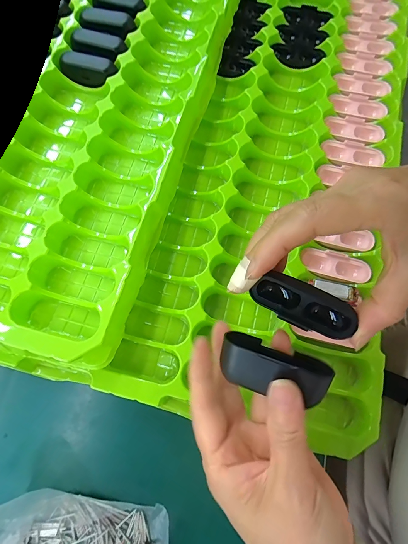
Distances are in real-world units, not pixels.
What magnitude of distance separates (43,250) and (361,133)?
13.15 inches

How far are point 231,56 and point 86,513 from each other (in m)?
0.469

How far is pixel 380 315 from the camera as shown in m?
0.163

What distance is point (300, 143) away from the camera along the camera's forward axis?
0.325 metres

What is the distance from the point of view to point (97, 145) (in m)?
0.290

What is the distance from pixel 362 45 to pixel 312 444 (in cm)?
42.8

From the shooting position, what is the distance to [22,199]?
29.1 cm

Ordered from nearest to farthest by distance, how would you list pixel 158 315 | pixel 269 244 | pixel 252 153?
pixel 269 244 → pixel 158 315 → pixel 252 153

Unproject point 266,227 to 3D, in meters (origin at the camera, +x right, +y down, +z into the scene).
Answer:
(0.038, -0.027, 0.181)

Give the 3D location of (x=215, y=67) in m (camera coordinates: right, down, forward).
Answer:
(0.013, -0.226, 0.329)

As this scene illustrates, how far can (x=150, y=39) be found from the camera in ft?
1.082

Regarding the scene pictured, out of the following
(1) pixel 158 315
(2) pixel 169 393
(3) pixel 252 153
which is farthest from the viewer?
(3) pixel 252 153

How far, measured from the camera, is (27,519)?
0.223 metres

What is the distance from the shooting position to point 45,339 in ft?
0.711

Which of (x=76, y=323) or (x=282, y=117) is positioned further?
(x=282, y=117)

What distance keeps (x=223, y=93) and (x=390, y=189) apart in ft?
0.939

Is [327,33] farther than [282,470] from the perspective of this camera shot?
Yes

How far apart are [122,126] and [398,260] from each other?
27.5cm

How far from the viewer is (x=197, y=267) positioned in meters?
0.290

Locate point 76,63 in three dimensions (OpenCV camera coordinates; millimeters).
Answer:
(-128, -210, 300)

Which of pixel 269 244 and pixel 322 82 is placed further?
pixel 322 82

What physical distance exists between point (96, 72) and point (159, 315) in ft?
0.832

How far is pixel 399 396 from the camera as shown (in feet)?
0.917
